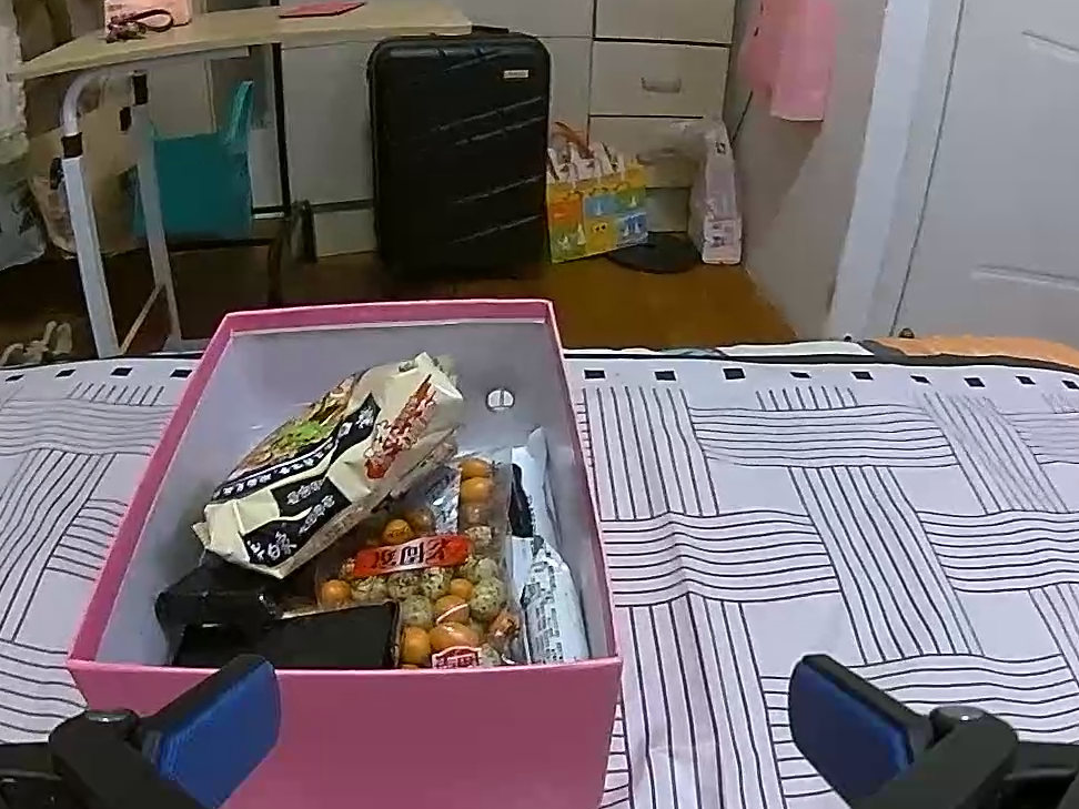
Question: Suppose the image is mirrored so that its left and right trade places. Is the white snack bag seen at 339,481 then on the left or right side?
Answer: Right

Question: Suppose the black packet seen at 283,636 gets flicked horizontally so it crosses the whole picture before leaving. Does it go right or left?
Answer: Right

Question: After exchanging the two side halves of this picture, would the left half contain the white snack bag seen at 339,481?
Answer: No

